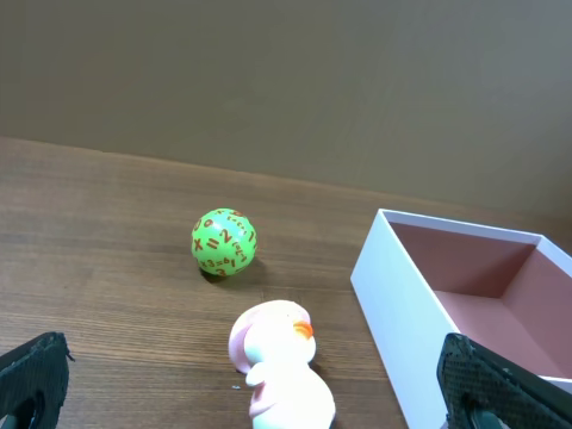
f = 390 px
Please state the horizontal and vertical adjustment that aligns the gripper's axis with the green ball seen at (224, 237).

Left by 2.9 cm, then down by 10.1 cm

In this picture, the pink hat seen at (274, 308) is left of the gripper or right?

Right

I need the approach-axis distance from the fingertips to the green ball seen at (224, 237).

23.6 cm

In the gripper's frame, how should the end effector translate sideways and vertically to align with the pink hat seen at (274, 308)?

Right by 1.4 cm, then down by 12.0 cm

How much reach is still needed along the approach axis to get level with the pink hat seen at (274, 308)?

16.2 cm

